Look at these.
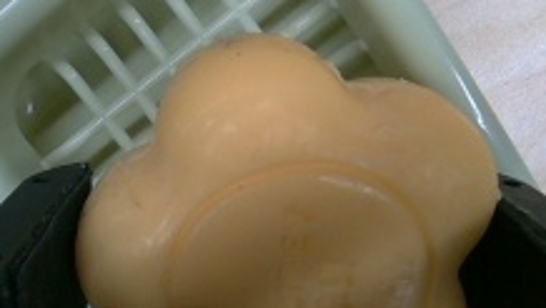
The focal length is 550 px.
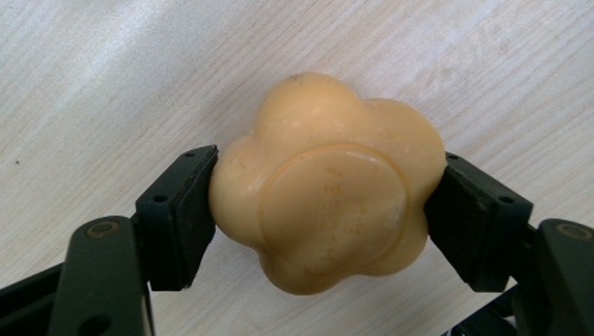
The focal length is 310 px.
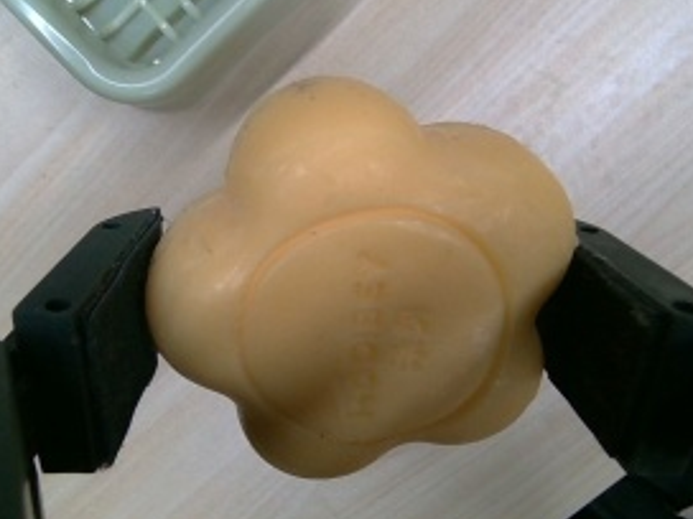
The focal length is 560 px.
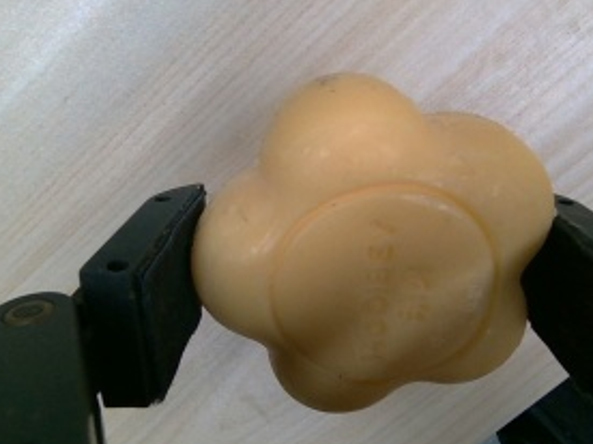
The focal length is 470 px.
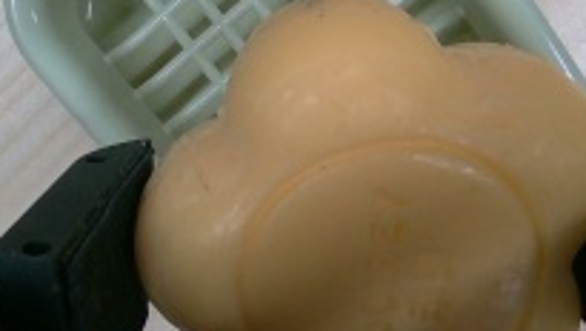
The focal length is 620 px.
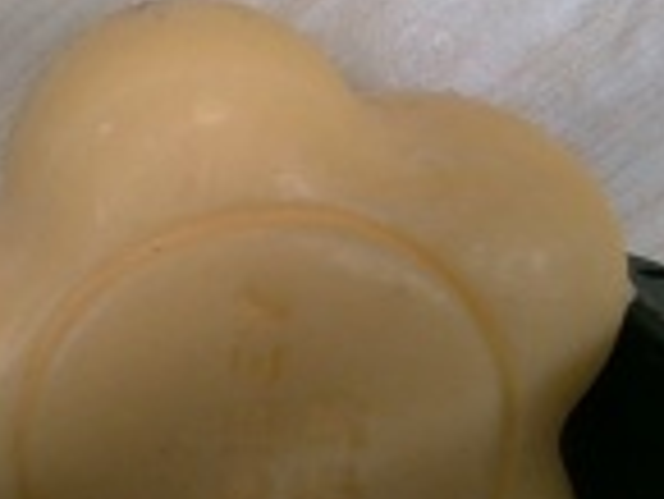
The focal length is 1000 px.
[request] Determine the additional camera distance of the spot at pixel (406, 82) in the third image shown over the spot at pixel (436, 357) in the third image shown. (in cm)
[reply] 9.4cm
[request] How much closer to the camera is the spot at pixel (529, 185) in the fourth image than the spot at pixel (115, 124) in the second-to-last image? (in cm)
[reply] 5.2cm
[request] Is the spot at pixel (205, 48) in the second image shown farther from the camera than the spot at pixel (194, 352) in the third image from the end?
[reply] no
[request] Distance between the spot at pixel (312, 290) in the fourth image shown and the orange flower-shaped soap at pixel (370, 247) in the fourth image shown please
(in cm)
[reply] 1.2cm
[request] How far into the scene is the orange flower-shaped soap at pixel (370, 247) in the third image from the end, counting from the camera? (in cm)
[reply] 7.4cm
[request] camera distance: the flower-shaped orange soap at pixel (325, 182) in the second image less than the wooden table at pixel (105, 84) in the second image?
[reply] yes
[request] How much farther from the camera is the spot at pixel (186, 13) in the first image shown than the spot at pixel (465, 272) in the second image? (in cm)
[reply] 3.8cm
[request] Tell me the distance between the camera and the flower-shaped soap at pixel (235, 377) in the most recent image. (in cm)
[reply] 7.3cm
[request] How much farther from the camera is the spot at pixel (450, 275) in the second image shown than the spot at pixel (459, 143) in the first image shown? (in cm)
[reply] 5.5cm
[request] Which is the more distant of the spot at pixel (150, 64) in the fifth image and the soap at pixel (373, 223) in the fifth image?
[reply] the spot at pixel (150, 64) in the fifth image
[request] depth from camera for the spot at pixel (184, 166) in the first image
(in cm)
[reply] 7.4cm
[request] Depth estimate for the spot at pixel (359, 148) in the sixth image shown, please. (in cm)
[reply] 7.6cm
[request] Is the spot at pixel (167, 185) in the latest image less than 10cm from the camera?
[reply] yes
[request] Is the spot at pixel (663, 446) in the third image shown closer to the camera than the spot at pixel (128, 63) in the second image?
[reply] yes
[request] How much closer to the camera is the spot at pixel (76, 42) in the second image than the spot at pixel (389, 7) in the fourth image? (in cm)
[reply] 2.2cm
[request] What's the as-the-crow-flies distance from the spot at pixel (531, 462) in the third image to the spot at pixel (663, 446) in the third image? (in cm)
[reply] 14.4cm
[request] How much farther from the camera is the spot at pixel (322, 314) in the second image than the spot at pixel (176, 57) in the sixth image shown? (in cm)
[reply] 6.6cm
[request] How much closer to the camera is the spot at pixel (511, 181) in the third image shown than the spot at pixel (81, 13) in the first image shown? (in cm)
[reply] 2.6cm
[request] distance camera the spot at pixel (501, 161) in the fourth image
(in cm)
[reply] 7.6cm
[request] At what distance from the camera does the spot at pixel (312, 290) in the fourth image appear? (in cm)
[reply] 7.6cm
